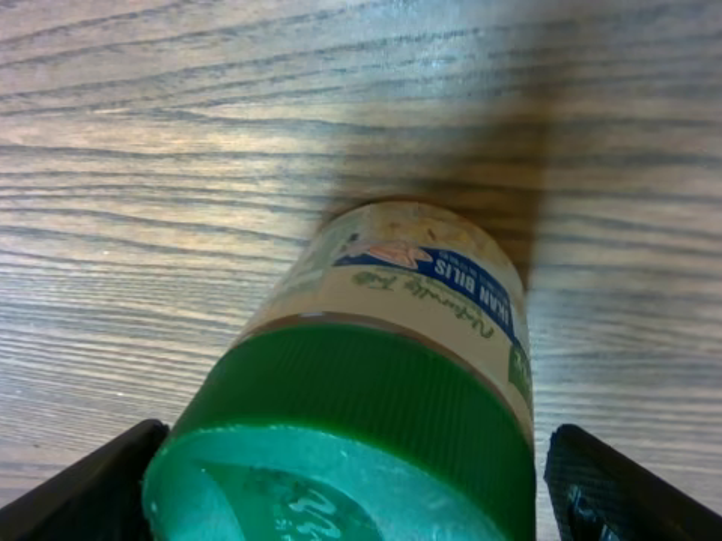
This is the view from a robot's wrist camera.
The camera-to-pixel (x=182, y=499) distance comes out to 73 mm.
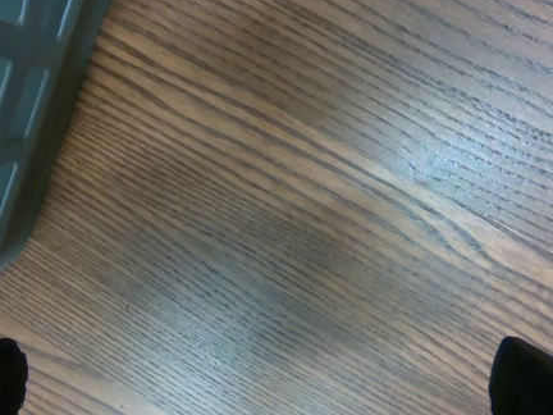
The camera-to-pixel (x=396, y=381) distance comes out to 196 mm.
